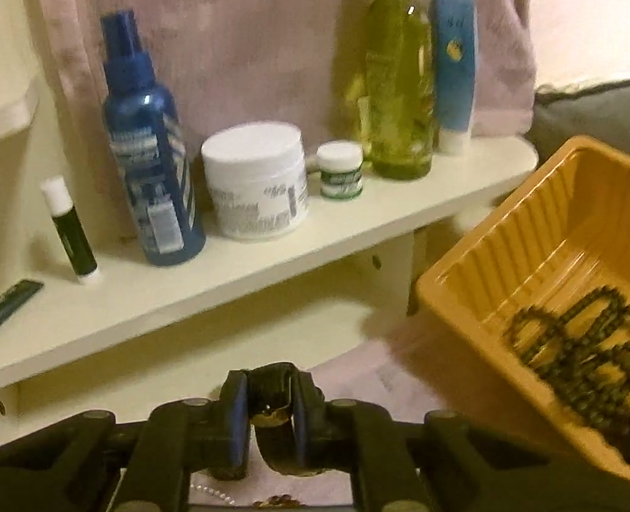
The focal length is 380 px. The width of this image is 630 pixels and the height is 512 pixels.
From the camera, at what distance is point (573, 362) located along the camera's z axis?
0.722 ft

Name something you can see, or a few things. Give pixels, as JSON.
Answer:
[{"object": "dark bead necklace", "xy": [584, 349]}]

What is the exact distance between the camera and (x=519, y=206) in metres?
0.27

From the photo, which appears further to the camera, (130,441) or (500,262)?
(500,262)

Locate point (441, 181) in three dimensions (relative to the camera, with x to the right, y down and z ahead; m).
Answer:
(0.092, -0.054, 0.283)

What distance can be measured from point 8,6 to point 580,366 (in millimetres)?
395

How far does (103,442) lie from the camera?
0.239 feet

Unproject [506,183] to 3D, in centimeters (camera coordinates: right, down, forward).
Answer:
(14.8, -5.6, 28.7)

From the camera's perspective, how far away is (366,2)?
0.782 feet

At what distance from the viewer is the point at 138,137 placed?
176mm

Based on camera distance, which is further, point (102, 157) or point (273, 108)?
point (273, 108)

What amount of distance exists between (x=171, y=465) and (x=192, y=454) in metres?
0.01

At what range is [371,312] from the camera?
316 millimetres

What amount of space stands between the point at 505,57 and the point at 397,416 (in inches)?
12.36

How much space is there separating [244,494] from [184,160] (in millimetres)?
191

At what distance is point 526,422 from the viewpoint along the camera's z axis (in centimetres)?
22.4

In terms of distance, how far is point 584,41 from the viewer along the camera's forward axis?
41.0 centimetres

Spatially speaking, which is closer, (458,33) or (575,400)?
(575,400)
